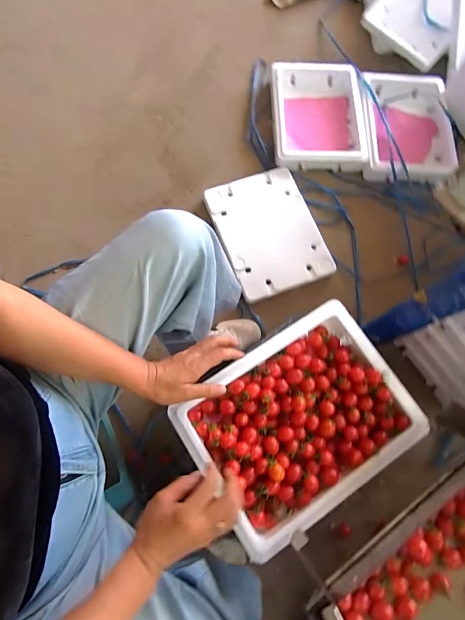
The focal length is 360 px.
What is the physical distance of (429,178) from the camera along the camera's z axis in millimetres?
1025

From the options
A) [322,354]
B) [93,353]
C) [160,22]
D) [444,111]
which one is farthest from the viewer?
[160,22]

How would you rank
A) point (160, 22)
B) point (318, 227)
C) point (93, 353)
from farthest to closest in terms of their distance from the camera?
point (160, 22) > point (318, 227) > point (93, 353)

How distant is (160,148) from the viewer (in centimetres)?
103.1

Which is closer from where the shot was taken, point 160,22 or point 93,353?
point 93,353

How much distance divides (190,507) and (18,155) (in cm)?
108.8

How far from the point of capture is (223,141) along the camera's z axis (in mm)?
1089

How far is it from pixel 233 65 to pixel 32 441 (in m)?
1.256

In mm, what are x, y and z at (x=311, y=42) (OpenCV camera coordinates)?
(265, -902, 1211)

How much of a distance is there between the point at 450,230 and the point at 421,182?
6.29 inches

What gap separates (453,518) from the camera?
0.479 m

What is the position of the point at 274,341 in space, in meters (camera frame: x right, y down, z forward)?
(0.070, 0.053, 0.600)

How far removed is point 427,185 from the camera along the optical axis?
1.038 m

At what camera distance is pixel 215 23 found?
1.200 meters

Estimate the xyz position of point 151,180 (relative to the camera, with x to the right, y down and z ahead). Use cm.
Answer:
(-22.9, -36.6, 101.0)

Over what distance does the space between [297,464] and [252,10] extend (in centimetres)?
141.0

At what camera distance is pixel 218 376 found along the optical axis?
57.9 centimetres

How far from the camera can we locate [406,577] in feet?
1.499

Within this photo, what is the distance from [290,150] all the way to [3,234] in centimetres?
81.4

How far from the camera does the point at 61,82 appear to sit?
117.6 cm

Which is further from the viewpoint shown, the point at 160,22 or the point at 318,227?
the point at 160,22

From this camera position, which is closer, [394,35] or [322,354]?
[322,354]

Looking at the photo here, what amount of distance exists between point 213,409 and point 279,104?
0.931 metres
